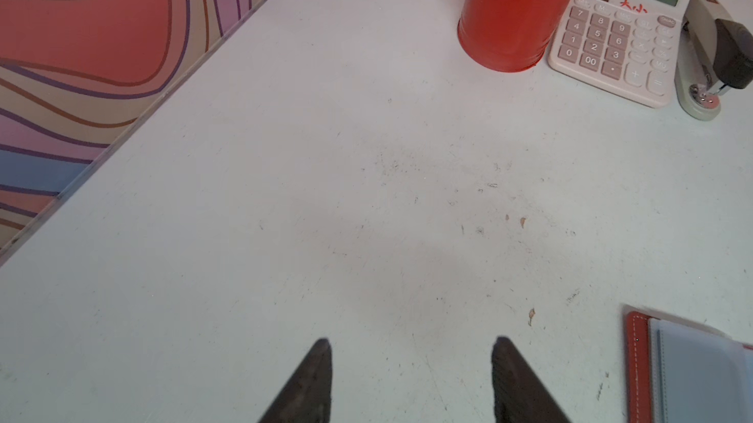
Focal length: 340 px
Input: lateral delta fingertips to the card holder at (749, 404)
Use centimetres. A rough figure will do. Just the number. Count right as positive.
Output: 21
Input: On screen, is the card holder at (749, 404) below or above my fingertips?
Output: below
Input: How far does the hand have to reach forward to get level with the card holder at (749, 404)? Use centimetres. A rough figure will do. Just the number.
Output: 7
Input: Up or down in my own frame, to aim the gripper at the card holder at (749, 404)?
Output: down
